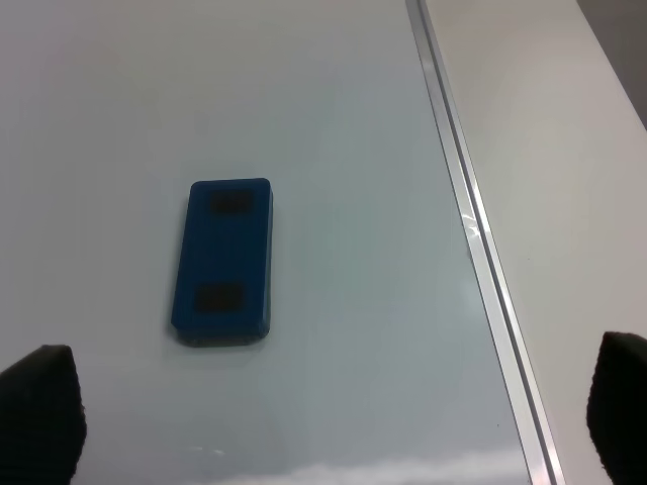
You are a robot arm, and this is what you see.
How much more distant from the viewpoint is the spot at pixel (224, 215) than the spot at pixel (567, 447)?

7.4 cm

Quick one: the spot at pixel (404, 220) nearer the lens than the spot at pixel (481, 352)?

no

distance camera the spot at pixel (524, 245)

41.6 cm

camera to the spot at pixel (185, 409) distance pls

34.7 cm

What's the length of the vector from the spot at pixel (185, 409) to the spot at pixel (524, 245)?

24.1 cm

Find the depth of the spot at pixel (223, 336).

36.6 cm

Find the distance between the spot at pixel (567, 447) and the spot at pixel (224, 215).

24.5 cm

